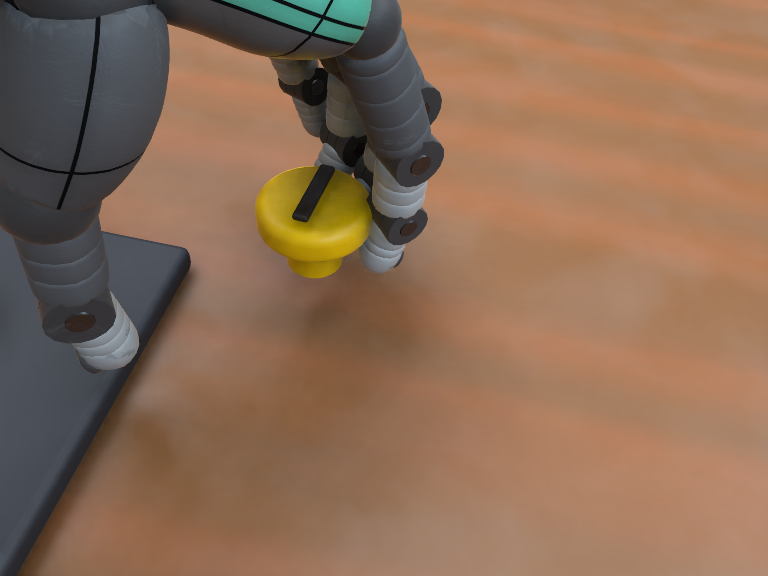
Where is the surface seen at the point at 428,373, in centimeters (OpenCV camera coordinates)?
(1.4, 2.8, 22.2)

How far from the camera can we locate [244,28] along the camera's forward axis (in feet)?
0.421

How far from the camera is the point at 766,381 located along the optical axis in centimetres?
22.9

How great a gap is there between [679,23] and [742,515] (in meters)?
0.307

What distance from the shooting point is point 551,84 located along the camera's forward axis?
345 mm

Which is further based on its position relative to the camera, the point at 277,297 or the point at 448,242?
the point at 448,242

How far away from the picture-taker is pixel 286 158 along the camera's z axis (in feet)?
0.954

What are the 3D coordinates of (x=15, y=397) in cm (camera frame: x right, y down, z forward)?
(-10.4, 3.1, 19.4)

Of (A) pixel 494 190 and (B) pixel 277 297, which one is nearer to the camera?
(B) pixel 277 297

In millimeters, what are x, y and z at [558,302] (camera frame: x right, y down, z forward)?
(62, 5, 246)

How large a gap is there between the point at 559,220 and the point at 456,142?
0.062m

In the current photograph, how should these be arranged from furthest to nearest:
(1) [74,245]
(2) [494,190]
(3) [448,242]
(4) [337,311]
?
1. (2) [494,190]
2. (3) [448,242]
3. (4) [337,311]
4. (1) [74,245]

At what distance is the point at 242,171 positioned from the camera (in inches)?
11.14

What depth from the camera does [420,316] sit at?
0.237 m

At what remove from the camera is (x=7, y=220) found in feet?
0.451

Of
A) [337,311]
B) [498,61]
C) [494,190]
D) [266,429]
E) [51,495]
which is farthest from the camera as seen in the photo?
[498,61]

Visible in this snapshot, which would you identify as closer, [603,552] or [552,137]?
[603,552]

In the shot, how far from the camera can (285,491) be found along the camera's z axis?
191 mm

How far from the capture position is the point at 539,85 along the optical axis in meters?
0.344

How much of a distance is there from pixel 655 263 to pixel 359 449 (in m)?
0.139

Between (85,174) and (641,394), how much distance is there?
0.176 meters

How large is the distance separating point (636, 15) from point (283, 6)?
1.112ft

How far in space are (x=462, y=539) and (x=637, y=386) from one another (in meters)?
0.081
